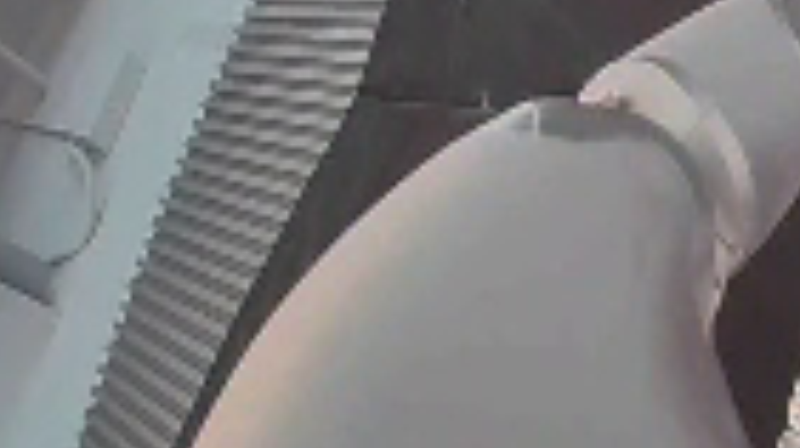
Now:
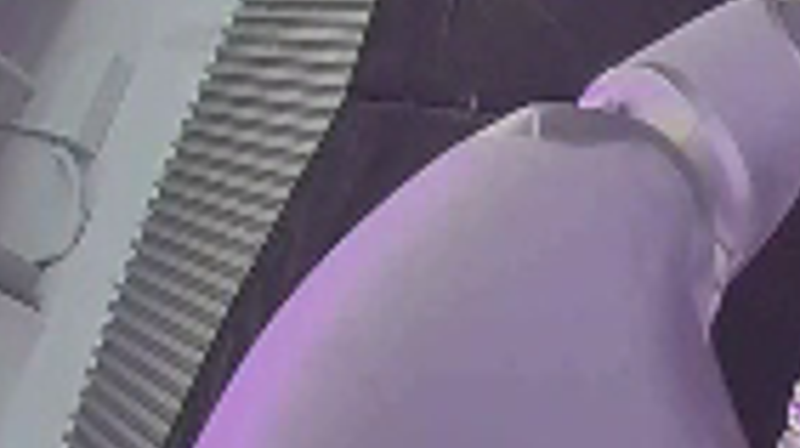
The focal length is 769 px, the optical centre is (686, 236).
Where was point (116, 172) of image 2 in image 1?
[128, 171]
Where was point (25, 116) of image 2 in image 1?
[38, 114]
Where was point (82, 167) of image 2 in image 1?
[94, 165]
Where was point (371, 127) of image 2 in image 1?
[383, 125]
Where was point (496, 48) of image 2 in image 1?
[507, 46]
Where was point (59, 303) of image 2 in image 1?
[72, 301]
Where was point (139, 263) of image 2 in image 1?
[152, 261]
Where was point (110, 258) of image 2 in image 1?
[122, 256]
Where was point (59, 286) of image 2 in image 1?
[72, 284]
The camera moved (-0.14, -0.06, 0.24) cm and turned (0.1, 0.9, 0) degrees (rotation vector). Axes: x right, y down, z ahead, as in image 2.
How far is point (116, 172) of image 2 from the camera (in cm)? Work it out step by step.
In image 1: (128, 171)
Lens distortion: too large to triangulate
Depth by eye ≈ 144.6 cm
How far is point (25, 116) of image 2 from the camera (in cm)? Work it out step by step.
In image 1: (38, 114)
Lens distortion: too large to triangulate
Depth by eye ≈ 155.8 cm
